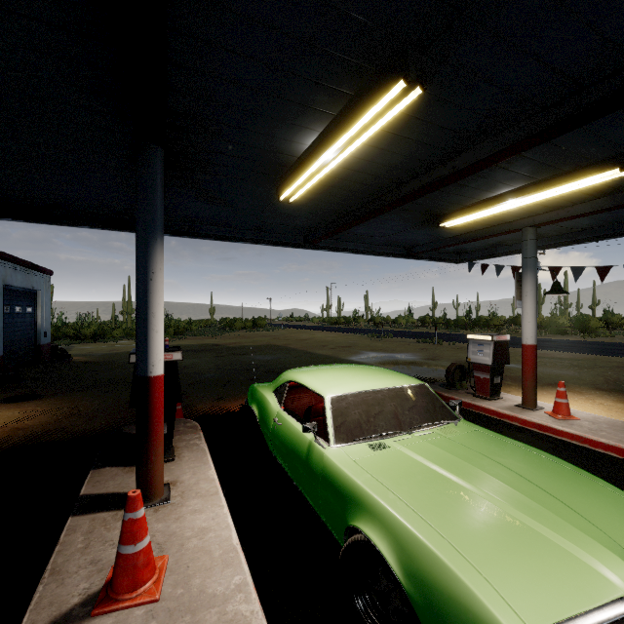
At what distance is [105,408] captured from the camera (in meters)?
7.38

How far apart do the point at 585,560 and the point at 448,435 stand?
1497 mm

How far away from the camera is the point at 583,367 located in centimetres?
1168

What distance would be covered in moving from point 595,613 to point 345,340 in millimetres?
24174

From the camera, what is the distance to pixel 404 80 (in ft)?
8.08

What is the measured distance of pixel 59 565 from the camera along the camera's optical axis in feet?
8.39

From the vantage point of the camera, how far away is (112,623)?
2076 mm

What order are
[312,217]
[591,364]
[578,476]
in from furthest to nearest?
[591,364] → [312,217] → [578,476]

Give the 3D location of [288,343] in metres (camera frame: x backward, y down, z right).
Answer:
(-24.14, 2.45, -1.85)

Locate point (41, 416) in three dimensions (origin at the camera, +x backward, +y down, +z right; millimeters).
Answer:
(-6762, 2272, -5864)

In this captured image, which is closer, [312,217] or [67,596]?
[67,596]

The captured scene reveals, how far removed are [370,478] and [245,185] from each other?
14.7 feet

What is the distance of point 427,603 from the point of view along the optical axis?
1.71m

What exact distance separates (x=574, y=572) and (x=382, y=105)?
349 centimetres

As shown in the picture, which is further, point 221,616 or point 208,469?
point 208,469

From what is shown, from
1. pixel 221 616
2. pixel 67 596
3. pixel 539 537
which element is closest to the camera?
pixel 539 537

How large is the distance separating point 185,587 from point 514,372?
12043 mm

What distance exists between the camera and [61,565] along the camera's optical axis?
8.39ft

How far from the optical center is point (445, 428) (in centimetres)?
340

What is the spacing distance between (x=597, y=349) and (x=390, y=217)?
16.4 metres

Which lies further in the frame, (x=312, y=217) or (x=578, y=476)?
(x=312, y=217)

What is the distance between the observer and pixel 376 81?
8.95 ft

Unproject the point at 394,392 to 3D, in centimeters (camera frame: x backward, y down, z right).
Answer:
(-361, 93, 95)
